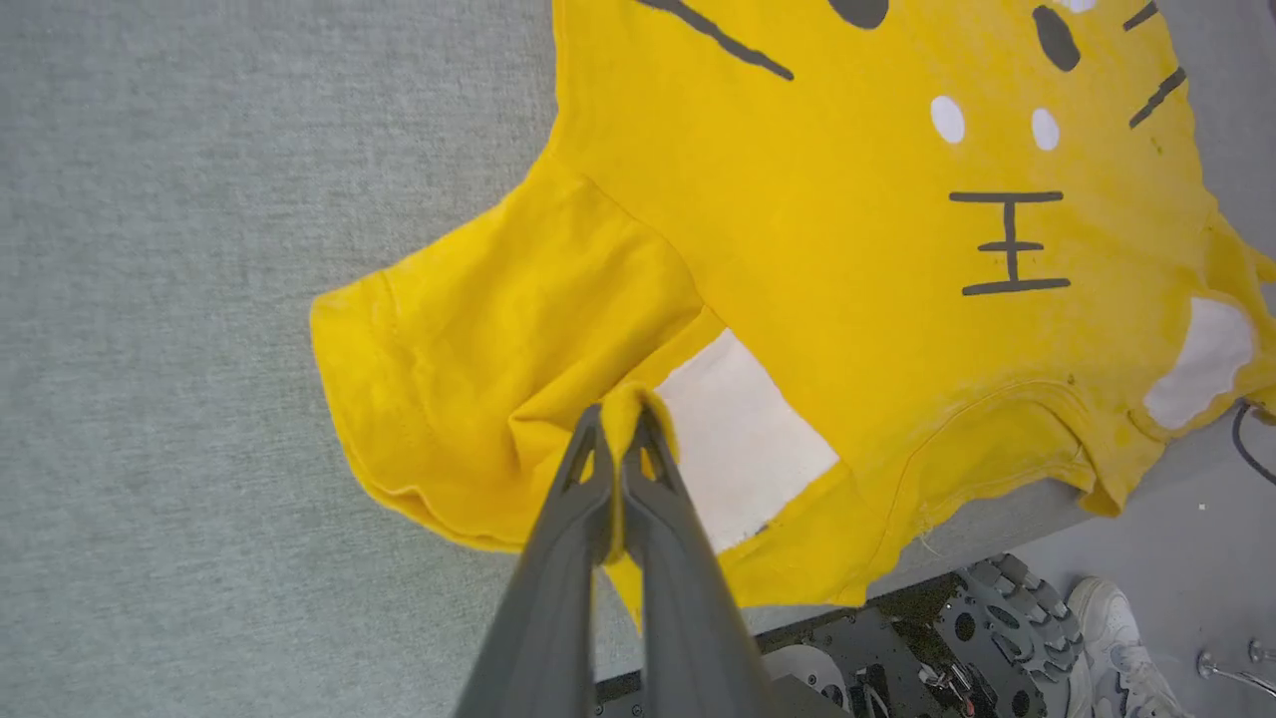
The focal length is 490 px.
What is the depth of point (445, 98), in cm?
13.4
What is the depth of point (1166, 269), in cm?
23.2
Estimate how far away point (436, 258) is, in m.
0.126
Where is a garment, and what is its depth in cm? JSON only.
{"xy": [861, 230], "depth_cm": 17.3}
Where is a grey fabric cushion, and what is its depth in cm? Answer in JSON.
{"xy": [250, 143], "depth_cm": 12.1}
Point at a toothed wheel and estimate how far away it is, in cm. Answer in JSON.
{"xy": [1034, 626], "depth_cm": 41.2}
